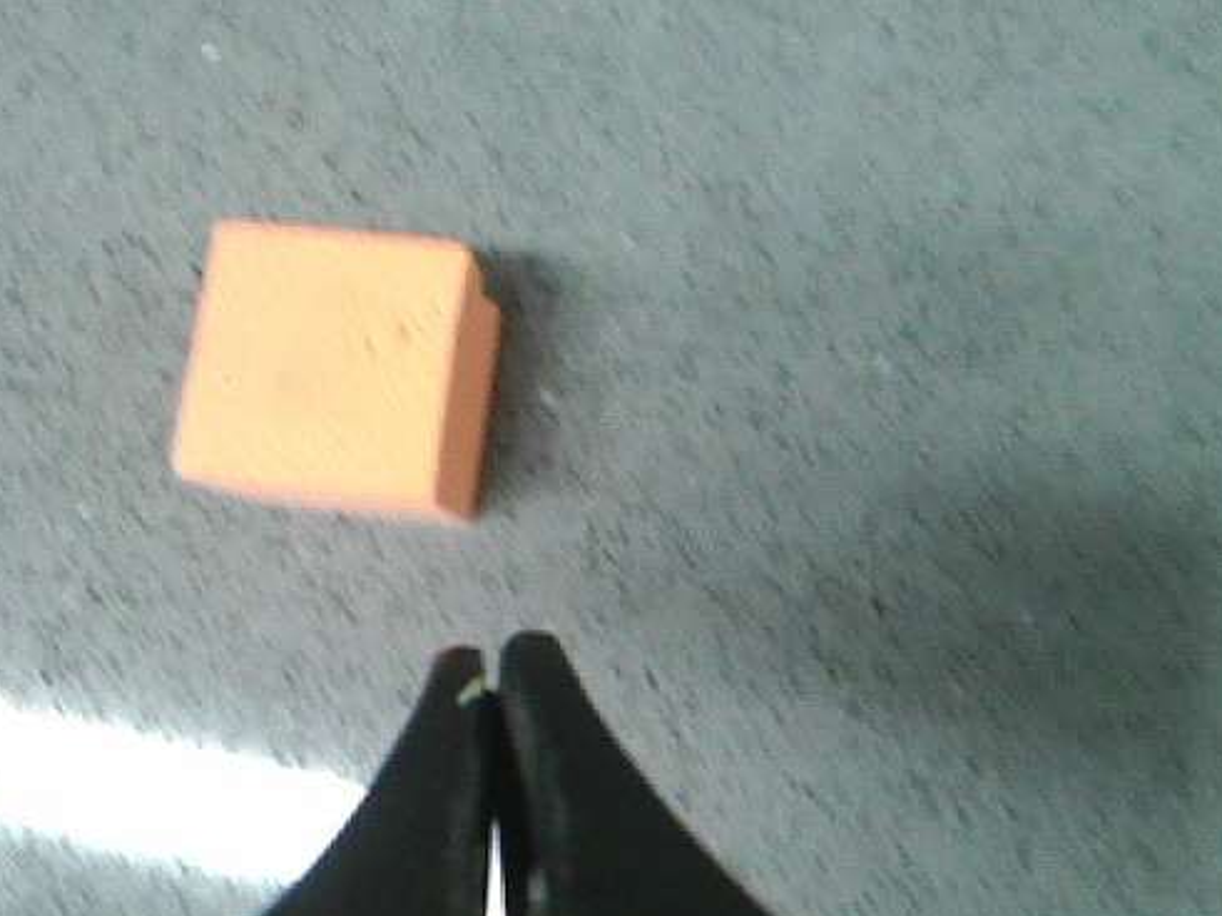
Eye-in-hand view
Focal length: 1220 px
Edge to edge, how wide is the orange cube? Roughly is fine. Use a full sentence. -> In reality, the orange cube is 7cm wide.
